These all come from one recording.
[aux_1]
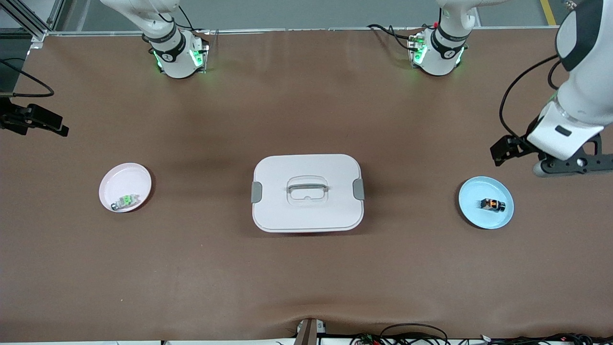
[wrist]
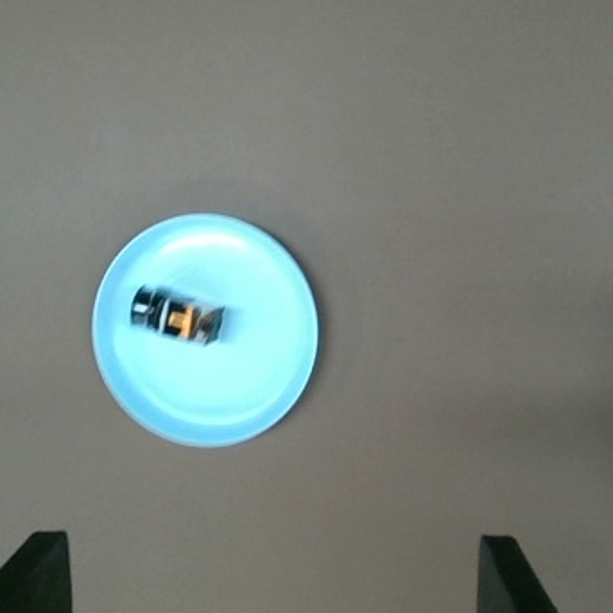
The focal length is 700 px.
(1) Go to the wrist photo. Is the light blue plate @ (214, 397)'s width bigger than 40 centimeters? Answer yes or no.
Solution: no
